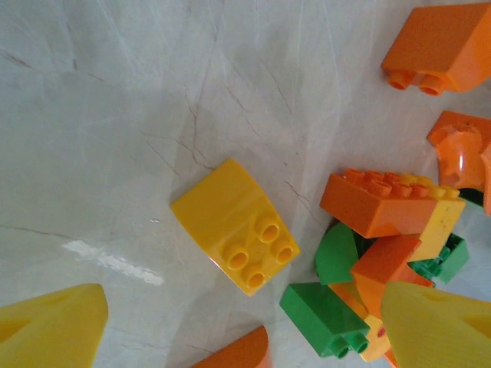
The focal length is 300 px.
Horizontally in the image, the green block near [331, 327] is, relative to the yellow block near [227, 214], to the right.
For the green block near [331, 327] versus the long orange brick near [370, 201] in the camera frame, the vertical direction is down.
To avoid the long orange brick near [370, 201], the gripper should sidestep left.
In this shot, the vertical image direction of the green block near [331, 327] with respect to the yellow block near [227, 214] is down.
